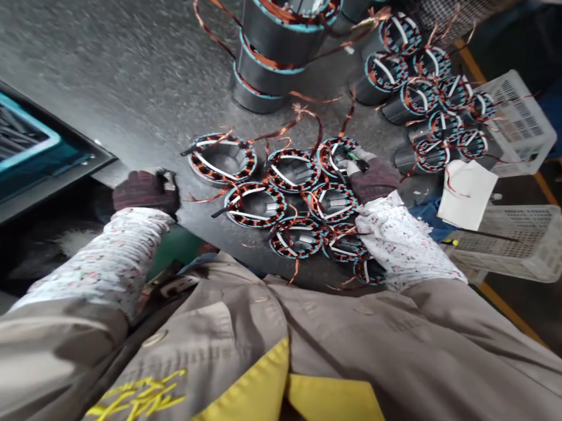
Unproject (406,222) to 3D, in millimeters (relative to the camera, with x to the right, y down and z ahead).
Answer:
(210, 28, 350)

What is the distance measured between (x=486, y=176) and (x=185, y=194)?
843 mm

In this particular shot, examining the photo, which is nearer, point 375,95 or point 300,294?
point 300,294

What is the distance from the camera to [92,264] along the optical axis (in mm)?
231

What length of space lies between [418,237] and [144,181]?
0.458 meters

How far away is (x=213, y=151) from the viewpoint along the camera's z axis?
1.475 feet

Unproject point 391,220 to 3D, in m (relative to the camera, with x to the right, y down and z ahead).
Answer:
(0.188, 0.023, 0.356)

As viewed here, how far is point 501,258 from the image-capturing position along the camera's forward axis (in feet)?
3.392

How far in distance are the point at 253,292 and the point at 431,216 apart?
598 millimetres

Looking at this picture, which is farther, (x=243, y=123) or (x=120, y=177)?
(x=243, y=123)

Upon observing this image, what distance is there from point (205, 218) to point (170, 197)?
0.295 feet

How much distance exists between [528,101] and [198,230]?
6.006 feet

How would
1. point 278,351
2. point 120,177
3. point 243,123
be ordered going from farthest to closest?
point 243,123
point 120,177
point 278,351

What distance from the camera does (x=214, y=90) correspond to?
0.459 m

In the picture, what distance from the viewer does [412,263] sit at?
1.007 ft

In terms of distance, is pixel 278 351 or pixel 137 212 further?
pixel 137 212

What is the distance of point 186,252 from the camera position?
44.22 inches

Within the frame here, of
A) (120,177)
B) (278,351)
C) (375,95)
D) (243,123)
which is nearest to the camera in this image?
(278,351)

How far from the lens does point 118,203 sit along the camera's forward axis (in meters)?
0.374

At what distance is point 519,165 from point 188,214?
1.700 metres

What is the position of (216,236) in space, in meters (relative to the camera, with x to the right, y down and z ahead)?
(-0.137, 0.074, 0.458)

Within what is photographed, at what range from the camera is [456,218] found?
598 millimetres

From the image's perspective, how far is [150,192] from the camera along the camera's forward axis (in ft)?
1.208
